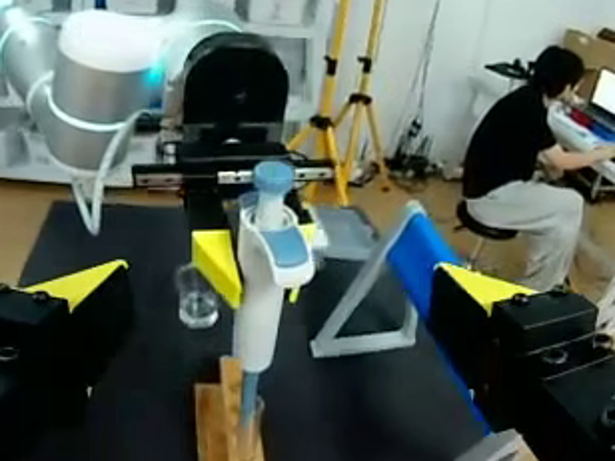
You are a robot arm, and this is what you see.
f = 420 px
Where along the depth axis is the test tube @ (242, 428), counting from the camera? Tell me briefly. From the viewpoint of this photo, the test tube @ (242, 428) is 13.6 inches away.
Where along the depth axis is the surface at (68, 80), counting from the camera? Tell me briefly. From the viewpoint of this photo, the surface at (68, 80) is 12.9 inches away.
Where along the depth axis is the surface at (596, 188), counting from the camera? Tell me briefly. From the viewpoint of this photo, the surface at (596, 188) is 107.5 inches away.
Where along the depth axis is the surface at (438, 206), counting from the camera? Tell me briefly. From the viewpoint of this photo, the surface at (438, 206) is 101.0 inches away.
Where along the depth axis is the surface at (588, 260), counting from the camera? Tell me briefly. From the viewpoint of this photo, the surface at (588, 260) is 86.2 inches away.
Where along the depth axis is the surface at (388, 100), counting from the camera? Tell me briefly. From the viewpoint of this photo, the surface at (388, 100) is 104.0 inches away.
